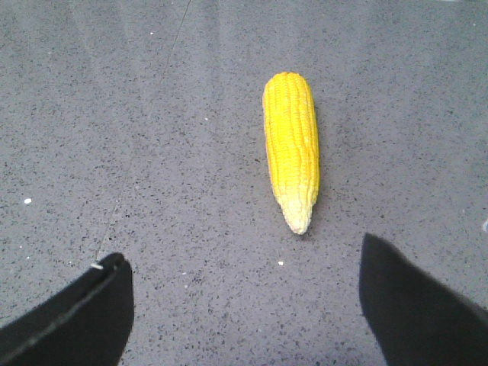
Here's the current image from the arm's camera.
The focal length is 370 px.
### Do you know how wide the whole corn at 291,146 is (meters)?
0.046 m

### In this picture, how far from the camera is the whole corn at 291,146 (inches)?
12.9 in

